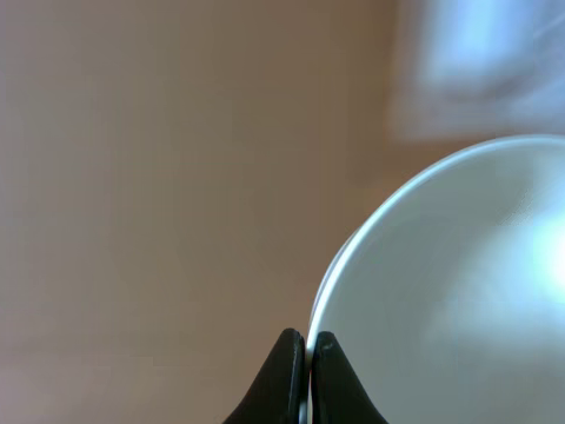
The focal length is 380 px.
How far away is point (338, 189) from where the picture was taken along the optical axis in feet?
0.89

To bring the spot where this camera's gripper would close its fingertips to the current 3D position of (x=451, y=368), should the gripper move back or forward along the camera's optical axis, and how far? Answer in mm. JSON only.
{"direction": "forward", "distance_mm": 24}

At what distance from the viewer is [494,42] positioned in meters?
0.26

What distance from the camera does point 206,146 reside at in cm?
27.7

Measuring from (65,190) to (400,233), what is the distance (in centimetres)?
25.8

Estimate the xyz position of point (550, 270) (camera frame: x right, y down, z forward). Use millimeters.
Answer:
(85, 19, 115)

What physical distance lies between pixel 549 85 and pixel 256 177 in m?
0.22

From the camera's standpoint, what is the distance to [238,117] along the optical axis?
276mm

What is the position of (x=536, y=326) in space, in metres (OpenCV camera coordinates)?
(0.081, 0.036, 0.115)

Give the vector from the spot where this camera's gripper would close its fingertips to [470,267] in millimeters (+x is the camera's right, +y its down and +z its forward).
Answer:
(56, -16, 26)

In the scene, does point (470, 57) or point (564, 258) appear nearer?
point (564, 258)

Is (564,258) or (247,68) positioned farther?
(247,68)

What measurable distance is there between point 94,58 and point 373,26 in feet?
0.66

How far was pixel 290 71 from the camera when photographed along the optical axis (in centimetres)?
27.2

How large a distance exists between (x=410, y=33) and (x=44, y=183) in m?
0.28

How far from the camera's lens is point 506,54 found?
260 mm

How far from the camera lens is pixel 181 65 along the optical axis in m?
0.28

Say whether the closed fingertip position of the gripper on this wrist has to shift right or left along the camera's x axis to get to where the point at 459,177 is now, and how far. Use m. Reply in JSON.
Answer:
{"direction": "right", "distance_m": 0.047}

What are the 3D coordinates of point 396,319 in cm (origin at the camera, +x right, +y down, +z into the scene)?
(3.6, 3.4, 11.8)

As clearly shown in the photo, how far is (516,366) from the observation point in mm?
116

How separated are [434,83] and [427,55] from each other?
0.02 metres

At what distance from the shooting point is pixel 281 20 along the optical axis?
0.892 ft

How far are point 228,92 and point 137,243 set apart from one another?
0.416 feet

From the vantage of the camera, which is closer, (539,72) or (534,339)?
(534,339)

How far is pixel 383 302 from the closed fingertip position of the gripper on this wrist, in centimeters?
3.4
